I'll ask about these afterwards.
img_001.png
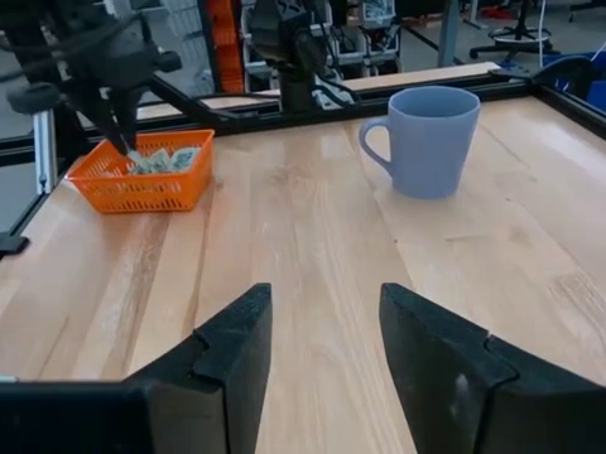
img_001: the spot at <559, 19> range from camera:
3.780m.
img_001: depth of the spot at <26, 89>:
0.376m.
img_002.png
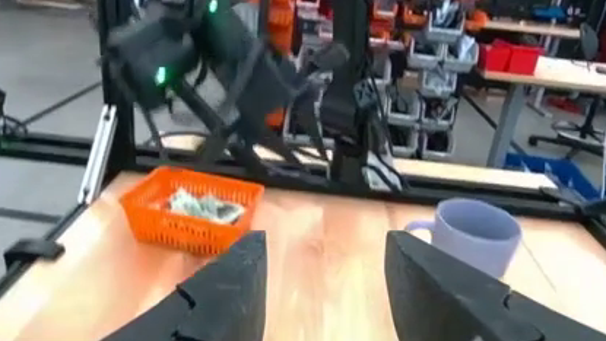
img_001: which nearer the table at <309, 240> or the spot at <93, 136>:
The table at <309, 240>.
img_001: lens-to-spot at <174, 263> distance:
0.403m.
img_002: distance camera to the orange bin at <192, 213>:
0.566m.
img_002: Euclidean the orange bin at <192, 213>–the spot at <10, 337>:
0.224m.
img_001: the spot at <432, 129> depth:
0.392m.
